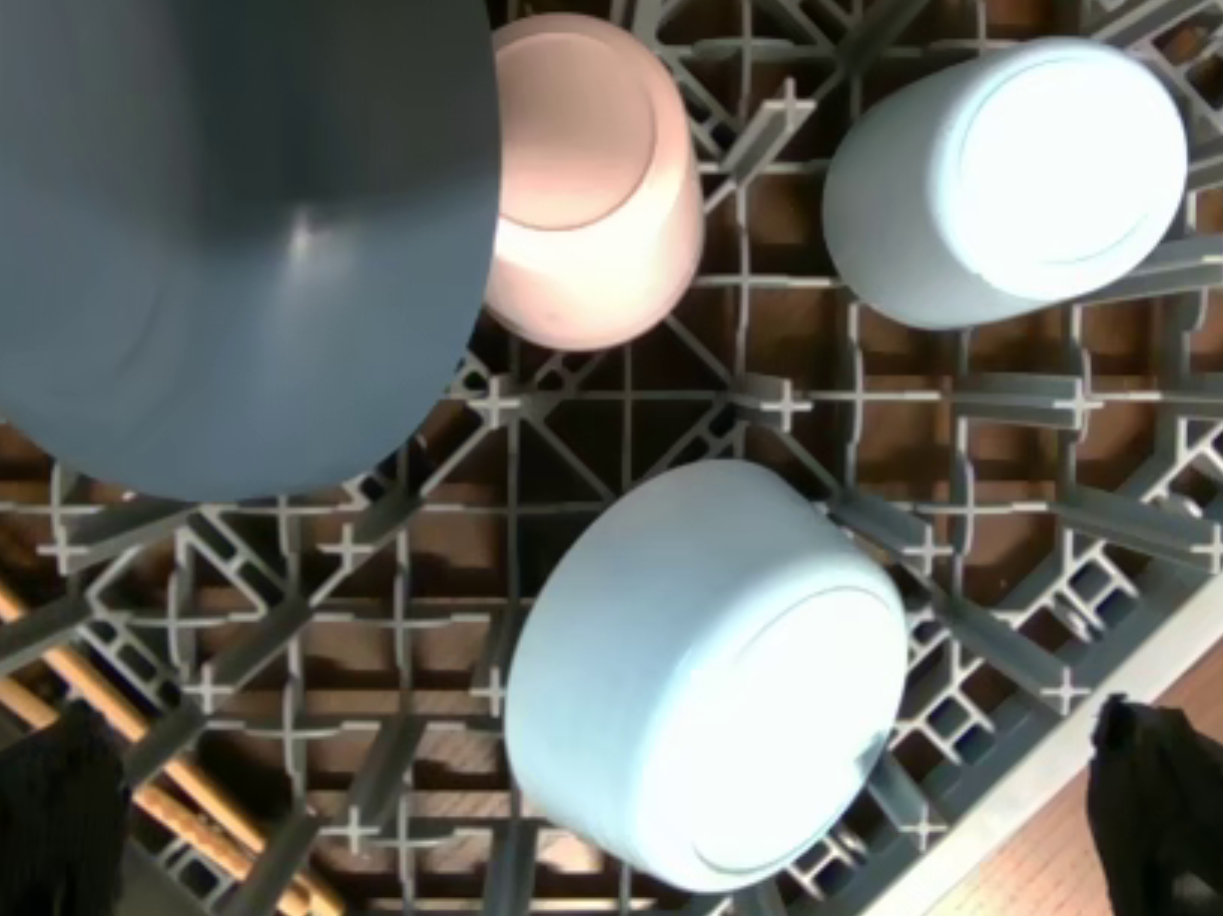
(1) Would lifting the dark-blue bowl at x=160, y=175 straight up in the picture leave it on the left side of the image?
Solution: Yes.
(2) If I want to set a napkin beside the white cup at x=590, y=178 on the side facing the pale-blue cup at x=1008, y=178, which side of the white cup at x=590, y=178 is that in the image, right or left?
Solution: Right.
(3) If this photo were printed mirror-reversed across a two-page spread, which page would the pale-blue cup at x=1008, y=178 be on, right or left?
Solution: Left.
